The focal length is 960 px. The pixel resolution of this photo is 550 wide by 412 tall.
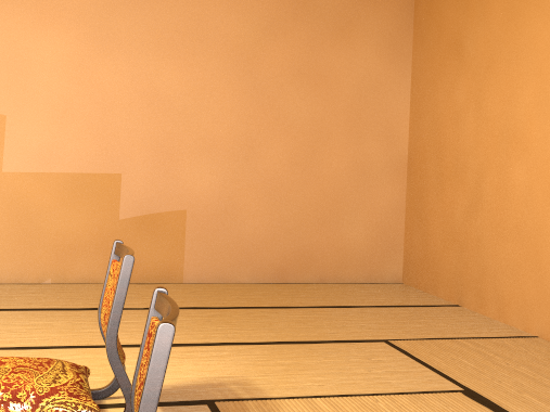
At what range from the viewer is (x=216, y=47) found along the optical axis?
245 inches

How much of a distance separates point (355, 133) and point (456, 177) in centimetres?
95

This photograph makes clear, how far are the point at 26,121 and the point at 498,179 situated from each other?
113 inches

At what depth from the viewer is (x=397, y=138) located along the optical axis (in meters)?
6.52

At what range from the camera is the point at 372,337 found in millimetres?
4562

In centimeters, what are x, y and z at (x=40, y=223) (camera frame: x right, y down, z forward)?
(-143, 11, 604)

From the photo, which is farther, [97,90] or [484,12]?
[97,90]

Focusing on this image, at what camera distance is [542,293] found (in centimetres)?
467

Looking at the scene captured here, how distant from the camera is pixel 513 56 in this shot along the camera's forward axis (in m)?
5.04

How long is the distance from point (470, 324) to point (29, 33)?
10.3 ft

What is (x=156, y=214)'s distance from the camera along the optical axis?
6.19 metres

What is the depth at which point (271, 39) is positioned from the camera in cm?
629

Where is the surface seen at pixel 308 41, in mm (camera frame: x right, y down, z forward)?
(224, -1084, 6342)

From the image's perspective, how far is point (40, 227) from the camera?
6.04 metres

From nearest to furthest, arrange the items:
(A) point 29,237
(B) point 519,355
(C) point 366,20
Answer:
(B) point 519,355
(A) point 29,237
(C) point 366,20

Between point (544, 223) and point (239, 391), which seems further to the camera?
point (544, 223)

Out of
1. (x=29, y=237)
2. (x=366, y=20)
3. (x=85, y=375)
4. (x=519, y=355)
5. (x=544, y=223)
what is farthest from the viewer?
(x=366, y=20)

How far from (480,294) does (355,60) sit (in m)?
1.92

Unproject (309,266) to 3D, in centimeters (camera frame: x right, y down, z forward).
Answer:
(23, 40, 644)

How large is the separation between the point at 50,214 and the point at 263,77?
1.59 meters

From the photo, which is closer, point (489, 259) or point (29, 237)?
point (489, 259)

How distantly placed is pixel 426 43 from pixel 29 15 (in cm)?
249

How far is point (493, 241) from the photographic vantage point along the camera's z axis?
206 inches
